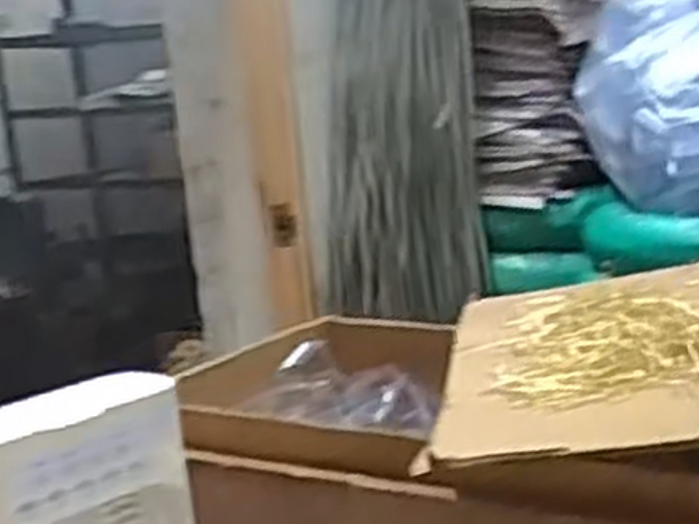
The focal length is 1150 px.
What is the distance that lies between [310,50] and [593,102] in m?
0.442

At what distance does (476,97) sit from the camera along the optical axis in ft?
6.098

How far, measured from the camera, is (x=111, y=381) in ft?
2.932

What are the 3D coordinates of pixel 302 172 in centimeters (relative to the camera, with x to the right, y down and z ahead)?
(-6.8, -13.5, 180.3)

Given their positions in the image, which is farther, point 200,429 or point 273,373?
point 273,373

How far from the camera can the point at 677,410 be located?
2.467 ft

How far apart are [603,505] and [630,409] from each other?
7.5 centimetres

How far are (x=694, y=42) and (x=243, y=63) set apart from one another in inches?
27.04

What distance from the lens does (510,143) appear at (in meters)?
1.872

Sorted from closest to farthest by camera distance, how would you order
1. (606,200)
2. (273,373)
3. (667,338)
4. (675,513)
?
(675,513) → (667,338) → (273,373) → (606,200)

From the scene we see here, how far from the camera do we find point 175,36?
6.324 feet

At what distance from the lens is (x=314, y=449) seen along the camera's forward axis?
931 mm

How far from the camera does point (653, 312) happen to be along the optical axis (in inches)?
38.00

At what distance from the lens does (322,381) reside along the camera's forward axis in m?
1.187

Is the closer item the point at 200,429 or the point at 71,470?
the point at 71,470

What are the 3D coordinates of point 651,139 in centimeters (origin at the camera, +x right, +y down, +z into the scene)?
(42.5, -17.5, 160.1)

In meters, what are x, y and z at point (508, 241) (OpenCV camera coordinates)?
(0.262, -0.034, 1.888)

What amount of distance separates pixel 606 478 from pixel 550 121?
1138 mm

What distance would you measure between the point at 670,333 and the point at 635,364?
0.225 feet

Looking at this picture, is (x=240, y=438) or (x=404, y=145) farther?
(x=404, y=145)

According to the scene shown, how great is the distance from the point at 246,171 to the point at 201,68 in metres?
0.176

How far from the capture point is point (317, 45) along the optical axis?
182.8 centimetres

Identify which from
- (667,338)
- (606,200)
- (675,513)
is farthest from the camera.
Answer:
(606,200)
